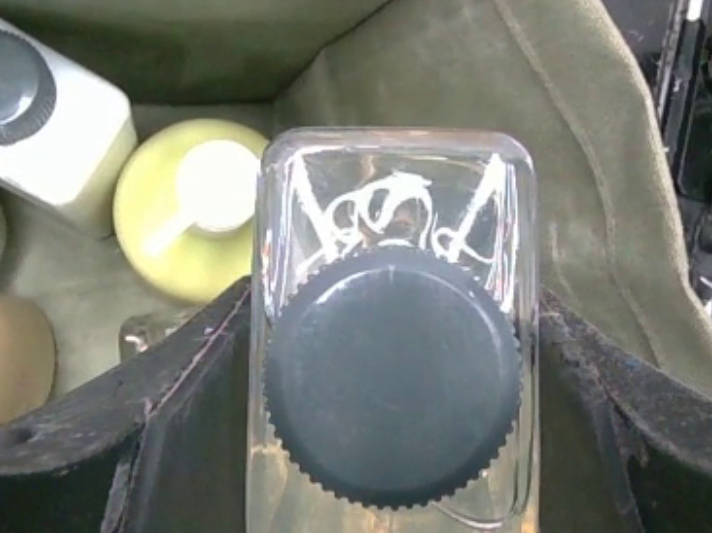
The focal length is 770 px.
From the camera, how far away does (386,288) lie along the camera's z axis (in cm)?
10.2

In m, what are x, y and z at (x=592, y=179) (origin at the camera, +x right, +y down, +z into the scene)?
(0.058, -0.021, 0.183)

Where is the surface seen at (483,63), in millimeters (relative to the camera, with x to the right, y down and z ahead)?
(35, -56, 206)

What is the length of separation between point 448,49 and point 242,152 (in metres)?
0.084

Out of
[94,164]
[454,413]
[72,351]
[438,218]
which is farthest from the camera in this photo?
[72,351]

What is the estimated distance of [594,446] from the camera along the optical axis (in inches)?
3.05

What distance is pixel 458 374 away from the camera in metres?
0.101

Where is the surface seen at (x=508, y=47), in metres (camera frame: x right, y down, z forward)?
(0.040, -0.058, 0.195)

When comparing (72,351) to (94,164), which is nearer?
(94,164)

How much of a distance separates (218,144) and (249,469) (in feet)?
0.537

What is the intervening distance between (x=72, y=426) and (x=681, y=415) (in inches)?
2.51

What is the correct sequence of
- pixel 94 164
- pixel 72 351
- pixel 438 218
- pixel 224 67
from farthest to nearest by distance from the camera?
pixel 72 351
pixel 224 67
pixel 94 164
pixel 438 218

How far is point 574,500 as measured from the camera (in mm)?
87

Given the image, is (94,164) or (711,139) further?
(711,139)

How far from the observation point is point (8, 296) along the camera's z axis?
36.1 cm

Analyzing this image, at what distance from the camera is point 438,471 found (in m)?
0.100

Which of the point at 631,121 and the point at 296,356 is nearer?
the point at 296,356

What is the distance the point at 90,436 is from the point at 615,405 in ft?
0.180

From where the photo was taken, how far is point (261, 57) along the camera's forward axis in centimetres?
32.6

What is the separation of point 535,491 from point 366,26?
19.7 cm

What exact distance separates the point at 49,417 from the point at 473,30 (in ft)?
0.524

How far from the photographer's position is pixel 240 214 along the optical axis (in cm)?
27.1

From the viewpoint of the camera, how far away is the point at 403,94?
0.251 metres
